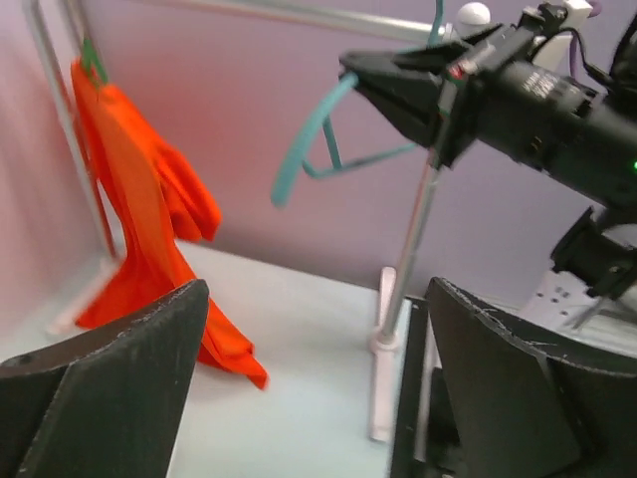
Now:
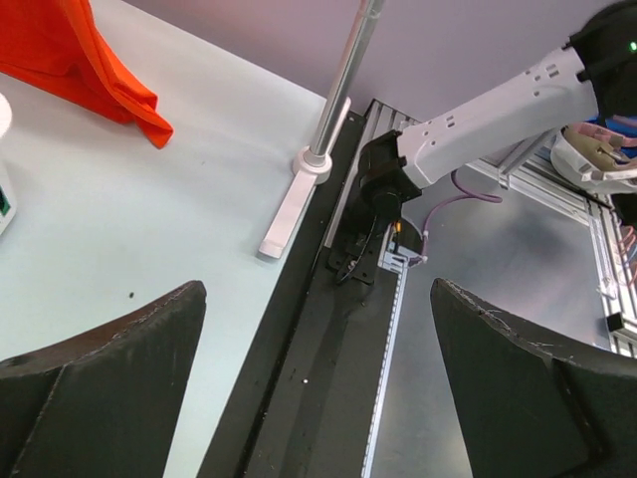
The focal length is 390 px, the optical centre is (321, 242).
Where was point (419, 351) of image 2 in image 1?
out of view
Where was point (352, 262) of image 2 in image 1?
[447, 476]
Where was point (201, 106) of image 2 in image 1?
[290, 337]
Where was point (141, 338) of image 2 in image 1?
on the gripper
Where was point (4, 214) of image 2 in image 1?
out of view
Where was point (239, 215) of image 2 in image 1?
[339, 444]
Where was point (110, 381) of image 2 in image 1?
on the gripper
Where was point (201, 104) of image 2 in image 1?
[290, 335]
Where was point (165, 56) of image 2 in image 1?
[256, 296]
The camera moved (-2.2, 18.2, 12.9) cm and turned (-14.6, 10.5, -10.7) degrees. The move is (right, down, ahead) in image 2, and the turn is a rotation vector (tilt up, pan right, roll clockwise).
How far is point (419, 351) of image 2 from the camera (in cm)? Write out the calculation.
Same point in image 1: out of view, so can't triangulate
Estimated depth ≈ 51.0 cm
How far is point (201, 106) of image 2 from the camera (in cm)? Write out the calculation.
Same point in image 1: (290, 337)
Lens distortion: small
With the camera's turn undone = (290, 337) rotated by (14.6, -10.5, 10.7) degrees = (210, 223)
Shift in y = 223 - 106 = 117 px
Pixels from centre = 223 - 242 = -19 px
Depth = (focal length × move down - pixels from centre × move ahead) / shift = (390 × 18.2 - (-19) × 12.9) / 117 = (7098 - (-245.1)) / 117 = 7343.1 / 117 = 62.8 cm
